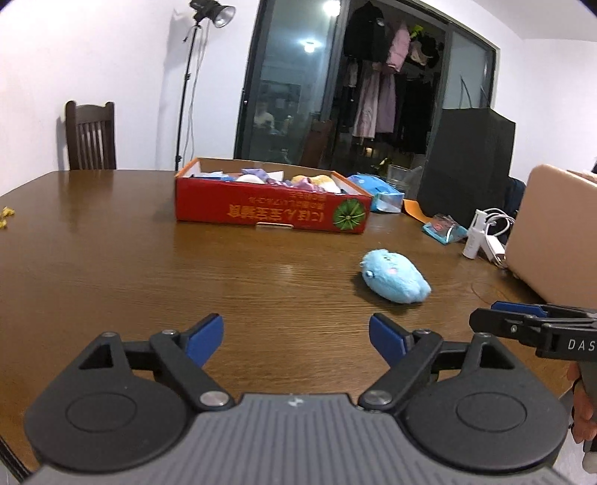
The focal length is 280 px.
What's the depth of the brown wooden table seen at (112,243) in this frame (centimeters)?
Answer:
Roughly 31.3 cm.
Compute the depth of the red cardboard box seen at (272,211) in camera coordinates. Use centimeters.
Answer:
Roughly 42.8 cm.
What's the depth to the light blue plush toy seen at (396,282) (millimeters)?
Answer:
Roughly 283 mm.
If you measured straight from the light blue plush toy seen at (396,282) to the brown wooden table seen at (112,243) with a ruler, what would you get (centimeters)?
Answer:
Roughly 35.5 cm.
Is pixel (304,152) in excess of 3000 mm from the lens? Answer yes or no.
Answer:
No.
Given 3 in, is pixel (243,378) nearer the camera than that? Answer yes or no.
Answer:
No.
